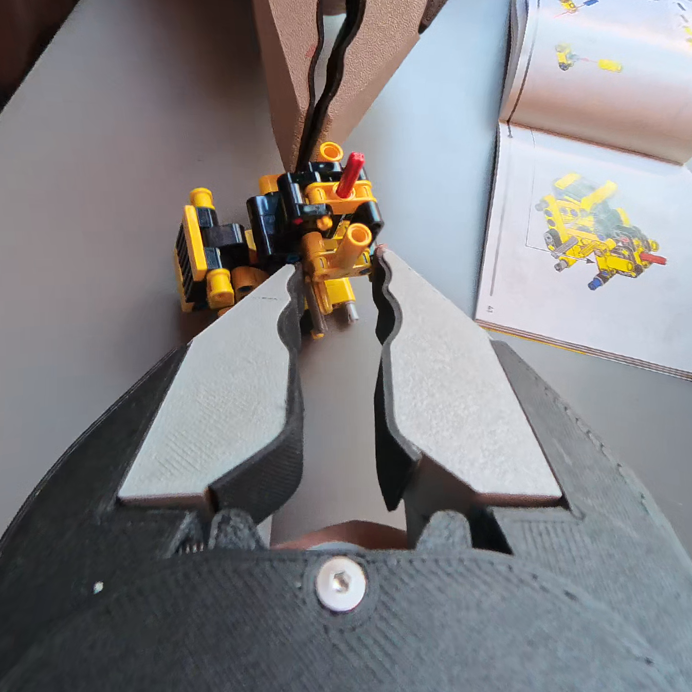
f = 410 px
quick check: the spot at (605, 270) or the spot at (282, 371) closer to cam?
[A] the spot at (282, 371) [B] the spot at (605, 270)
Answer: [A]
Now find how far the spot at (668, 141) is from the spot at (620, 522).
[A] 35.1 centimetres [B] 15.1 centimetres [C] 23.1 centimetres
Answer: [C]
Looking at this photo, what's the depth of the spot at (20, 40)?
[A] 7.4 centimetres [B] 11.9 centimetres [C] 19.2 centimetres
Answer: [C]
